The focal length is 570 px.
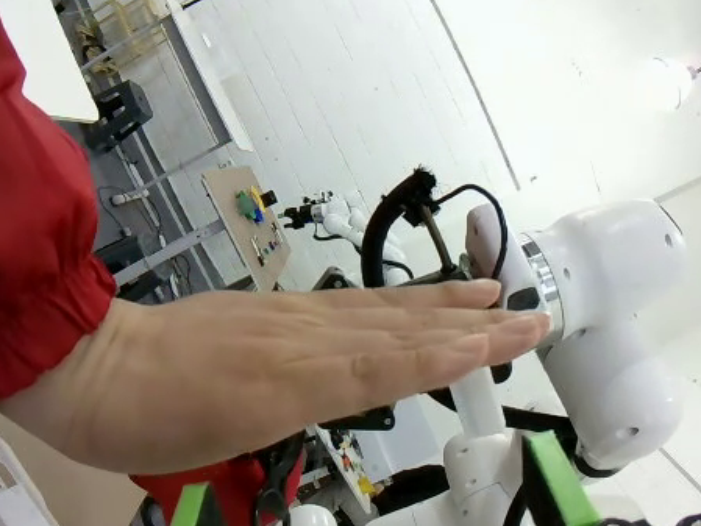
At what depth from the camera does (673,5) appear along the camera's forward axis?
361.5 centimetres

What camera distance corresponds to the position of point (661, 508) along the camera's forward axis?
2.852m

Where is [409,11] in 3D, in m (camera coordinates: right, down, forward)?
(0.437, -1.858, 3.890)

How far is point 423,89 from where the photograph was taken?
4011mm

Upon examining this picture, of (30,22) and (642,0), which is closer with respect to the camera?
(30,22)

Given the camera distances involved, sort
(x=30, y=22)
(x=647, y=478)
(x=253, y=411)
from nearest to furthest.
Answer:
(x=253, y=411)
(x=30, y=22)
(x=647, y=478)

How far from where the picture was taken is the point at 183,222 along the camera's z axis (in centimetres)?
434.0

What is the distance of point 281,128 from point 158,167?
1.026 meters

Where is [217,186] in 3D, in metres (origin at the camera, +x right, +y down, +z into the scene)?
(-0.602, -0.354, 2.519)

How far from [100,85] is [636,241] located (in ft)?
15.146

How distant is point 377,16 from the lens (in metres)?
3.918

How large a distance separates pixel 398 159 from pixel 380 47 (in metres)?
0.853

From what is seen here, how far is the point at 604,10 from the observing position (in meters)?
3.711

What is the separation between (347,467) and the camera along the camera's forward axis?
2.454 metres

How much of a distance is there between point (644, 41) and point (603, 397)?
4.281m

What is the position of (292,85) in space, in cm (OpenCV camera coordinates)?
(-42.4, -133.3, 407.5)

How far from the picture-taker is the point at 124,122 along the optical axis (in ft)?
11.395

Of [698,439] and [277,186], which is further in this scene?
[277,186]

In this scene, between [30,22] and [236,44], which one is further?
[236,44]

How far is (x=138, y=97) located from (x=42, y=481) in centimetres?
326.6

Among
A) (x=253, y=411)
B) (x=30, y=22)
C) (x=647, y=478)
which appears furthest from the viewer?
(x=647, y=478)

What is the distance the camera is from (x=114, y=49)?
149.95 inches

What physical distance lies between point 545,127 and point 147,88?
310.8 centimetres
